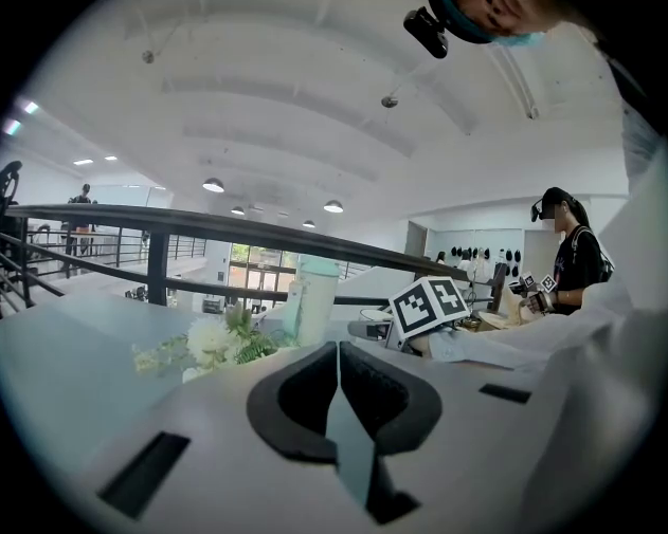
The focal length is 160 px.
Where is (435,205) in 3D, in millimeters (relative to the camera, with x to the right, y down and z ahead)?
(1896, -1150, 2586)

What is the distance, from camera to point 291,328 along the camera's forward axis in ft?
0.870

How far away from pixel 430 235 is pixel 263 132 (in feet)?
16.471

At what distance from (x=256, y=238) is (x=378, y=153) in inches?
154.33

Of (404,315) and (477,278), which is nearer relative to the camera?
(404,315)

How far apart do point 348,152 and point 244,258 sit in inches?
218.75

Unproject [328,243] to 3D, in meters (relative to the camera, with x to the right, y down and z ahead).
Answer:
(-0.019, -0.082, 0.555)

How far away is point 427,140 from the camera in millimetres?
2458

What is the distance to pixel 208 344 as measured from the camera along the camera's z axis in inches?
6.20

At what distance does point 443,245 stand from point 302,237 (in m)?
4.718

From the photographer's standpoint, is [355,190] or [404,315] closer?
[404,315]

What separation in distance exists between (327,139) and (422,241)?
3.540m

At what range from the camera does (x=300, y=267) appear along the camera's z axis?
0.916ft

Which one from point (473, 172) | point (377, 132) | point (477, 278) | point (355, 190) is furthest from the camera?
point (355, 190)

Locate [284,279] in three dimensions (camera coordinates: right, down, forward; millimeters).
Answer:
(-2178, 558, 6823)

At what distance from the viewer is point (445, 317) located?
0.159 metres

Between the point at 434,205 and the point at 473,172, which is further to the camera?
the point at 434,205

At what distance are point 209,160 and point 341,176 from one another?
12.629 feet

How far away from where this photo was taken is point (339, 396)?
0.620ft

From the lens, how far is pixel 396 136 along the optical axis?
258.9cm

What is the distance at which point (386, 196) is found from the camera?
149.21 inches

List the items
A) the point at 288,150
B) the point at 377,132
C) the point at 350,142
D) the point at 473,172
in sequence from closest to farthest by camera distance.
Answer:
1. the point at 473,172
2. the point at 377,132
3. the point at 350,142
4. the point at 288,150

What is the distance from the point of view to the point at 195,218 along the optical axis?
0.388 meters
